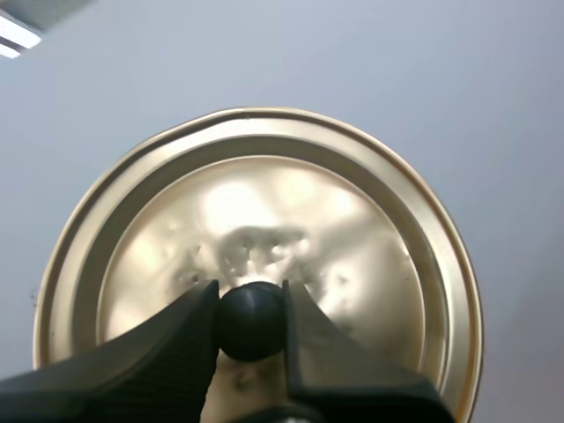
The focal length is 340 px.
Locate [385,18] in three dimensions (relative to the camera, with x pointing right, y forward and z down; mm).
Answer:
(95, 333, -189)

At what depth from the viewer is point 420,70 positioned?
32.8cm

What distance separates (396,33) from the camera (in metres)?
0.331

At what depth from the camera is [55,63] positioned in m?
0.308

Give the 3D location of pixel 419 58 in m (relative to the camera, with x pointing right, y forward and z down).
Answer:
(0.127, 0.329, -0.147)

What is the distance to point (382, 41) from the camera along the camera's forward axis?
0.330 metres

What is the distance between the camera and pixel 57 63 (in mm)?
308

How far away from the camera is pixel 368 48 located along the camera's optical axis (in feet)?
1.077

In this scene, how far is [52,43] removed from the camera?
0.309 m

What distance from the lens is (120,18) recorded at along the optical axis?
31.5 centimetres

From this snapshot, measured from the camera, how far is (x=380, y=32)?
33.1cm
